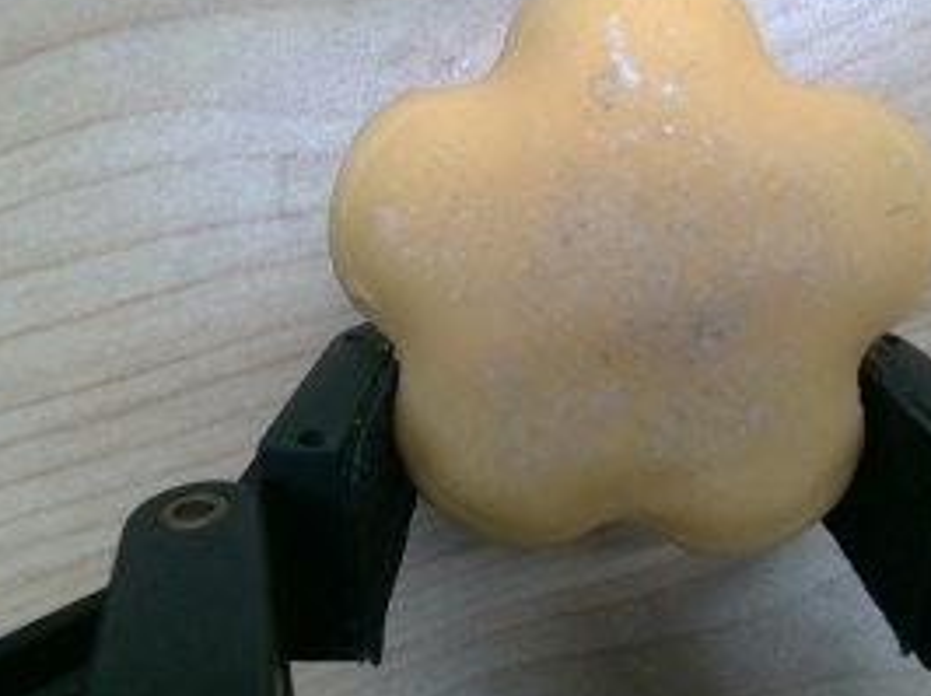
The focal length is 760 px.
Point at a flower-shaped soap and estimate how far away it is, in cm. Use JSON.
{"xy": [642, 222], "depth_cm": 7.2}
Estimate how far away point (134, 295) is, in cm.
11.1
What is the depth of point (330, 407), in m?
0.076
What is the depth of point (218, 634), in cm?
5.5
